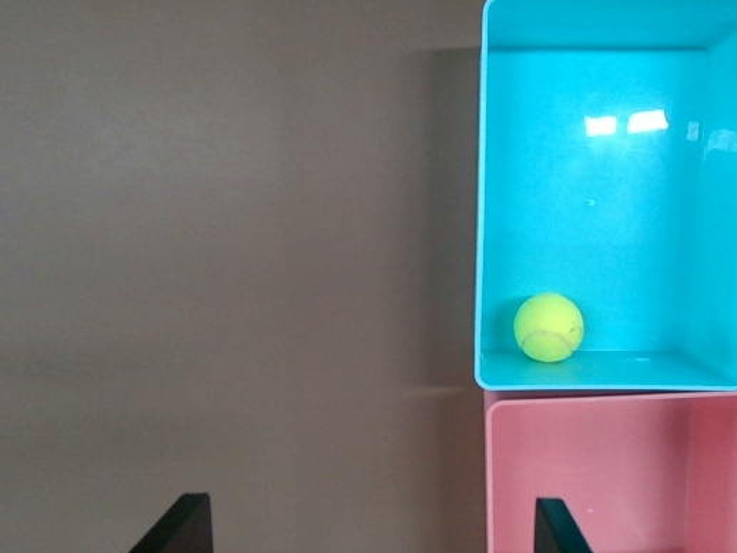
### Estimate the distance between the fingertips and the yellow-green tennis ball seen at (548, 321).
approx 37.1 centimeters

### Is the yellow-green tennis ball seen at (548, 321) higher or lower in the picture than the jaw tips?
higher

